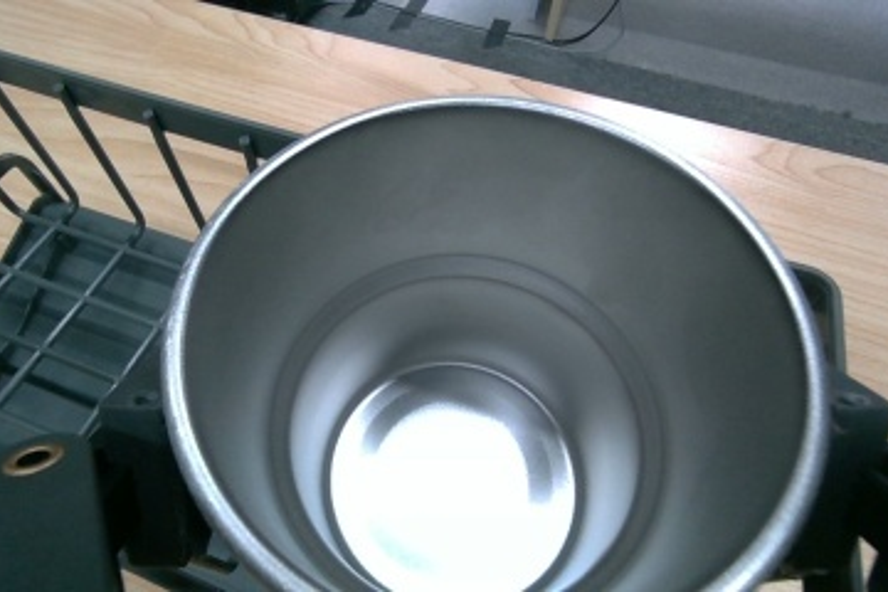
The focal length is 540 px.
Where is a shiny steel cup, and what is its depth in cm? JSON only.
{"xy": [497, 400], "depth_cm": 11.7}
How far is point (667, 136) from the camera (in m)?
0.278
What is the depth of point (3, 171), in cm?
17.6
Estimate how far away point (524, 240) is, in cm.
8.9
